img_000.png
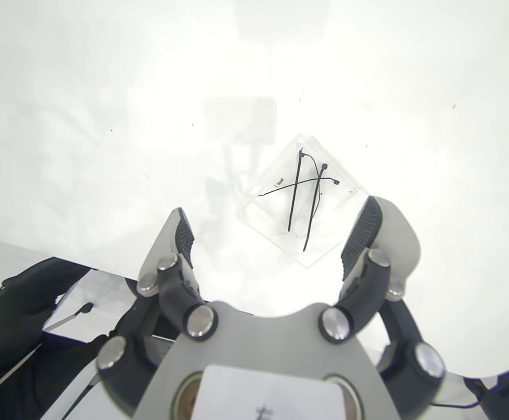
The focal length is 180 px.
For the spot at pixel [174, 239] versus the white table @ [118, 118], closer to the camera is the spot at pixel [174, 239].
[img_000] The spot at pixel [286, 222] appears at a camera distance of 20 cm.
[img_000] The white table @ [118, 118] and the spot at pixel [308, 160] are 18 cm apart.
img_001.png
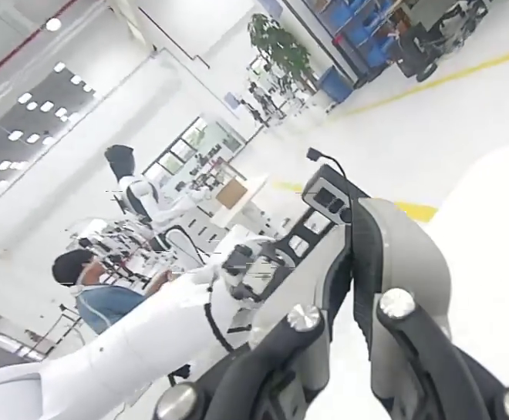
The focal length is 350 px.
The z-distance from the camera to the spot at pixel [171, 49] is 674 cm.
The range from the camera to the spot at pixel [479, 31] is 298 cm.
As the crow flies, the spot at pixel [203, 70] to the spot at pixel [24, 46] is 242 cm.
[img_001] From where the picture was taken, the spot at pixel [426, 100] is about 290 cm away.
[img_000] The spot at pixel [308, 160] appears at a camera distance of 18 cm.
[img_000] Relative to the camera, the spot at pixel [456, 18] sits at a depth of 13 cm.
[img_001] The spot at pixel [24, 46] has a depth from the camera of 623 cm.
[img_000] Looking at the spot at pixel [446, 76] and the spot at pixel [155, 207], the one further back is the spot at pixel [155, 207].
